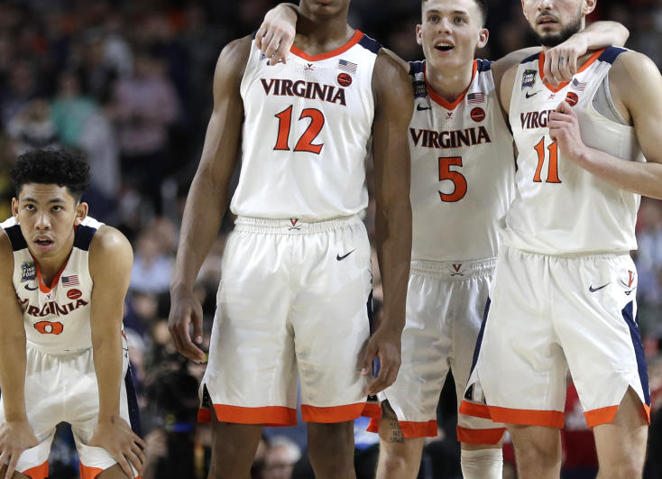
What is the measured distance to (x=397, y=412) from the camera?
5.81m

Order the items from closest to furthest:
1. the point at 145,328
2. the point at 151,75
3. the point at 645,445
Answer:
the point at 645,445, the point at 145,328, the point at 151,75

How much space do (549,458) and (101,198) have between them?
9666 millimetres

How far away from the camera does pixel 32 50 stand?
53.3 ft

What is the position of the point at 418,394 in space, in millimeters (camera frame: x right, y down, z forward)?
(328, 579, 5813)

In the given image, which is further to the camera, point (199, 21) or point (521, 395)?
point (199, 21)

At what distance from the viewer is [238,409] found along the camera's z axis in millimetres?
5479

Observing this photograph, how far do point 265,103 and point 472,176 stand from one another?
0.90 metres

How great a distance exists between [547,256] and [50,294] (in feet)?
5.88

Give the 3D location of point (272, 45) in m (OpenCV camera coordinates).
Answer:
(-0.21, -0.69, 5.60)

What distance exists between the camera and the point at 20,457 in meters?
5.56

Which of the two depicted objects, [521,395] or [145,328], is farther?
[145,328]

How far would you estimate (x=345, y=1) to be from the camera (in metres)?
5.74

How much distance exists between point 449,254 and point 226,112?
1007 millimetres

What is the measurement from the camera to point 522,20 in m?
15.6

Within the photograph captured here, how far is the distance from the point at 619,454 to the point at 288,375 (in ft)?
3.95

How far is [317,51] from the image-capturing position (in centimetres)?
570

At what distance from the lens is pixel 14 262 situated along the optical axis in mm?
5668

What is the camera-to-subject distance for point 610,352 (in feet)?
17.9

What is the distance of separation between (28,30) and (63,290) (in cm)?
1127

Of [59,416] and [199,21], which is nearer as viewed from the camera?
[59,416]

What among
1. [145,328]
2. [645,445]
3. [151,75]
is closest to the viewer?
[645,445]

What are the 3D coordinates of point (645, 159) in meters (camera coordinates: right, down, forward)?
(1.14, -0.29, 5.63)
